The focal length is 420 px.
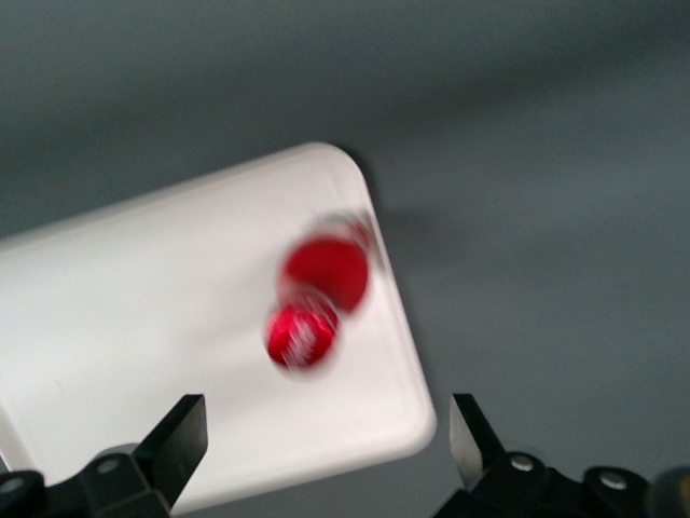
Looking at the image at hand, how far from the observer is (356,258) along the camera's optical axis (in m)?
0.24

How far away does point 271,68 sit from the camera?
11.82 inches

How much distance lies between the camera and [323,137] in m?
0.31

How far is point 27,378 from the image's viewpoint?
1.162 ft

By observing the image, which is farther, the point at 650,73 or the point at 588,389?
the point at 588,389

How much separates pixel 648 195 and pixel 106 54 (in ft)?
1.38

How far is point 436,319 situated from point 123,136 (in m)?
0.28

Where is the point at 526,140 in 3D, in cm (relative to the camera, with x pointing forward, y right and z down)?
(31.1, 13.3, -8.9)

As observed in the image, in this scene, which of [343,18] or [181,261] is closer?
[343,18]

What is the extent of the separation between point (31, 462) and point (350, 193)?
375 mm

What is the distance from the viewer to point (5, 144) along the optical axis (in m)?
0.31

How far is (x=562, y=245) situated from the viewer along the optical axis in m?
0.33

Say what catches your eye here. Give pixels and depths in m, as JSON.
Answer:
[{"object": "cream-white tray", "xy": [140, 314], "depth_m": 0.341}, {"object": "coke bottle", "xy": [313, 307], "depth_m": 0.168}]

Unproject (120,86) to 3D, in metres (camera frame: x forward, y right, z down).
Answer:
(0.303, -0.169, -0.127)

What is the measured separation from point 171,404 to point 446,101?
336 millimetres

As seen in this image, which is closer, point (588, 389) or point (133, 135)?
point (133, 135)

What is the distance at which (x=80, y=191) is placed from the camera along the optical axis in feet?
1.05

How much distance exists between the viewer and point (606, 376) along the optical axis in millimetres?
354
